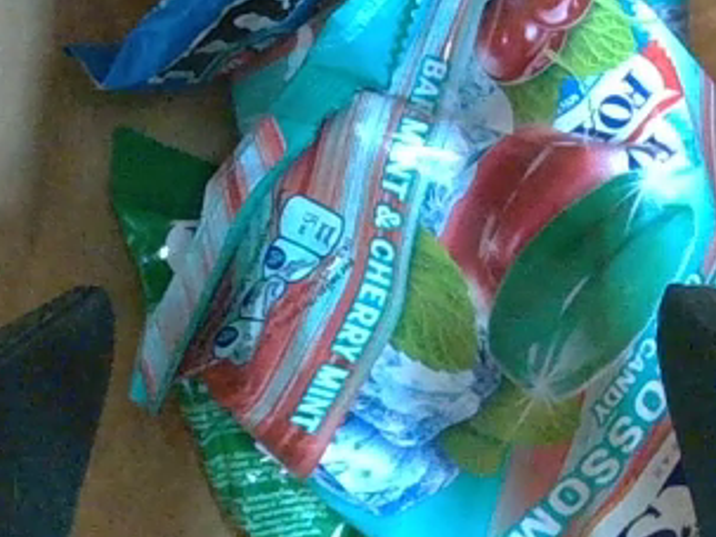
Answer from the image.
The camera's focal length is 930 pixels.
Q: How far do you reckon the point at (547, 24) is from the point at (76, 337)?
A) 0.15m
B) 0.10m
C) 0.07m
A: B) 0.10m
Q: Straight-line distance, the point at (431, 121) to the point at (86, 424)?
A) 0.08m
B) 0.14m
A: A) 0.08m
Q: The point at (76, 337) — depth?
A) 0.52m
B) 0.26m
C) 0.07m
D) 0.14m
A: D) 0.14m
Q: in the picture how much farther away the point at (431, 121) is than the point at (86, 424)
A) 0.13m
B) 0.04m
C) 0.02m
D) 0.07m
A: B) 0.04m
Q: Give the 3D distance separating the point at (358, 353) and the point at (608, 289).
A) 0.05m
B) 0.03m
A: A) 0.05m
